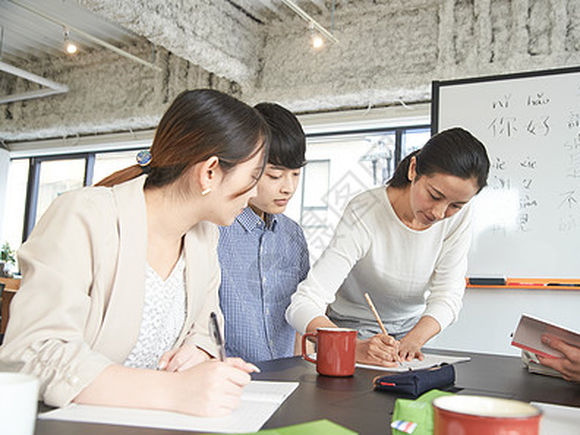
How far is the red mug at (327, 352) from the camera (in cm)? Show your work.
Opposite edges: (302, 352), (355, 352)
Physical size ≈ 10.5 cm
Apparent size = 355 − 302 = 53 px
Focal length ≈ 560 px
Depth = focal length × physical size / apparent size = 560 × 10.5 / 53 = 110.9 cm
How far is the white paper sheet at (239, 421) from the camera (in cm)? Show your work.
Opposite edges: (39, 418), (298, 384)
Physical size ≈ 33.4 cm
Apparent size = √((298 − 39)² + (418 − 384)²) = 261 px
Depth = focal length × physical size / apparent size = 560 × 33.4 / 261 = 71.7 cm
